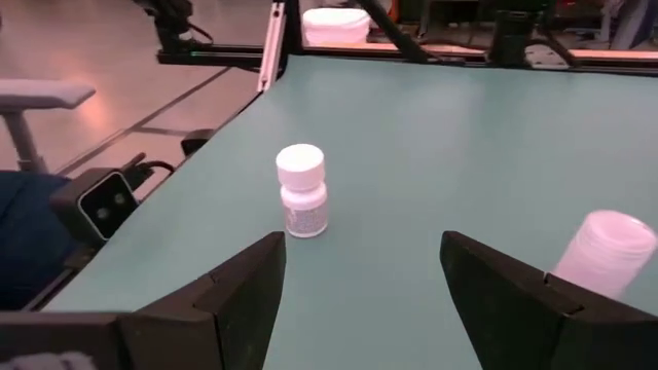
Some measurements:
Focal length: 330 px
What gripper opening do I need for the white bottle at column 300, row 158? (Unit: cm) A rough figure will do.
3 centimeters
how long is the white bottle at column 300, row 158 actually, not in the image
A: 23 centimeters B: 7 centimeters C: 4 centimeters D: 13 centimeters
B: 7 centimeters
